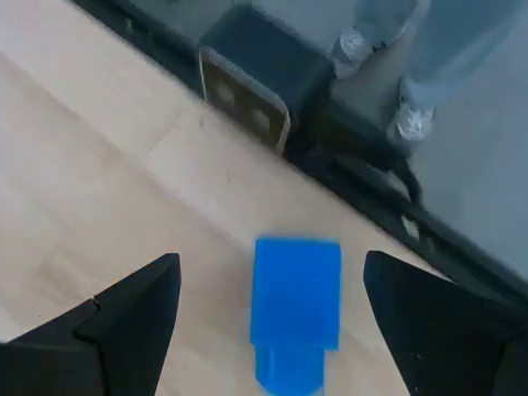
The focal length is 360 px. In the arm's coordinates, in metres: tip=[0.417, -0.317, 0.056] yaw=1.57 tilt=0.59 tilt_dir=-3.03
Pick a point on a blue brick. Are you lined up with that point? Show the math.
Blue brick: at (295, 308)
Where the gripper would land: (269, 267)
Gap right in the image ≈ 0.009 m
Gap up in the image ≈ -0.015 m
Image right, in the arm's axes = (cos(yaw), sin(yaw)) = (cos(1.57), sin(1.57)) = (0.001, 1.000)
Image up, in the arm's axes = (-sin(yaw), cos(yaw)) = (-1.000, 0.001)
Move = gap right × image right + gap up × image up = 0.009 × (0.001, 1.000) + (-0.015) × (-1.000, 0.001) = (0.015, 0.009) m
Target = tip + move = (0.417, -0.317) + (0.015, 0.009) = (0.432, -0.308) m
Distance to move = √(0.015² + 0.009²) = 0.017 m
Lined up (within 0.02 m)? 0.017 < 0.02, so yes
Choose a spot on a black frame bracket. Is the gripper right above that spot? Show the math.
Black frame bracket: at (256, 89)
Where the gripper would land: (269, 267)
Gap right in the image ≈ -0.003 m
Gap up in the image ≈ 0.062 m
Image right, in the arm's axes = (cos(yaw), sin(yaw)) = (cos(1.57), sin(1.57)) = (0.001, 1.000)
Image up, in the arm's axes = (-sin(yaw), cos(yaw)) = (-1.000, 0.001)
Move = gap right × image right + gap up × image up = -0.003 × (0.001, 1.000) + 0.062 × (-1.000, 0.001) = (-0.062, -0.003) m
Target = tip + move = (0.417, -0.317) + (-0.062, -0.003) = (0.355, -0.320) m
Distance to move = √((-0.062)² + (-0.003)²) = 0.062 m
Lined up (within 0.02 m)? 0.062 ≥ 0.02, so no
